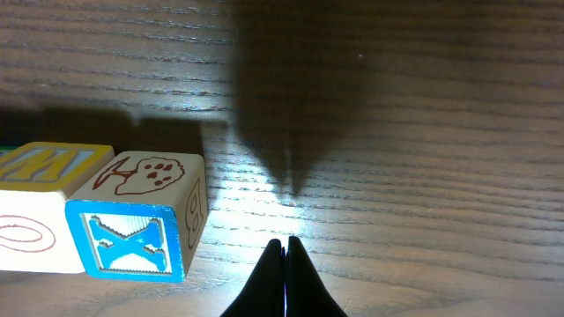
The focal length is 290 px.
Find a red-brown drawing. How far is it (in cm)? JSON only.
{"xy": [26, 236], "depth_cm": 8.1}
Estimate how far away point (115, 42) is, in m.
0.084
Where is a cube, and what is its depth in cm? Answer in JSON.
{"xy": [137, 208], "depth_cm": 7.5}
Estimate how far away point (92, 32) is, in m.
0.083
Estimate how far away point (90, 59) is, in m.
0.087
